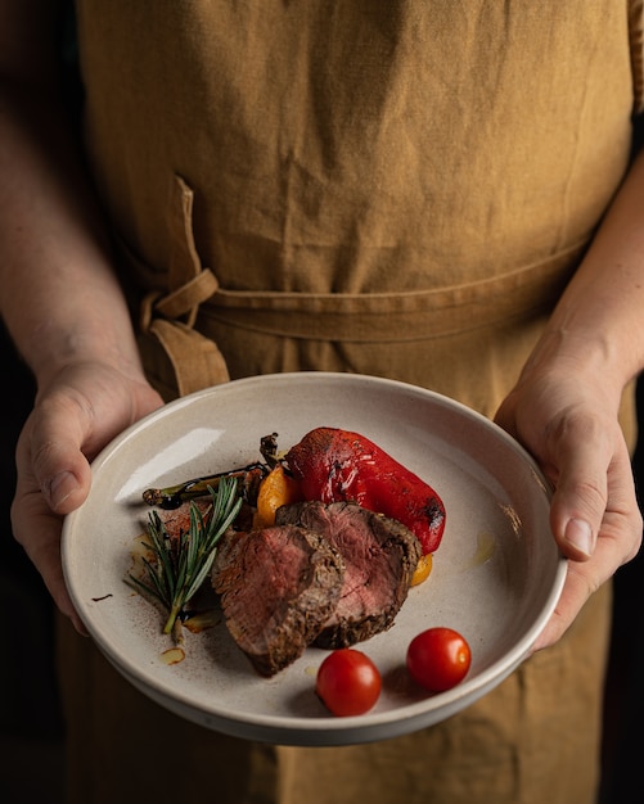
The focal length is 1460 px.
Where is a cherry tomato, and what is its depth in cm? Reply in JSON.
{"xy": [348, 682], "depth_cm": 63.8}
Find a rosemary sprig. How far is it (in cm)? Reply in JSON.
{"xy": [185, 552], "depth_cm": 71.3}
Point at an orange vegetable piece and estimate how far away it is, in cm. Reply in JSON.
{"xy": [275, 495], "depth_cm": 75.1}
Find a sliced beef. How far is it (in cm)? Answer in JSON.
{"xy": [277, 591], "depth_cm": 70.3}
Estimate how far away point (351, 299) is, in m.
0.83
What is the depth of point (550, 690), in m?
0.93
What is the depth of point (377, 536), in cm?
72.3
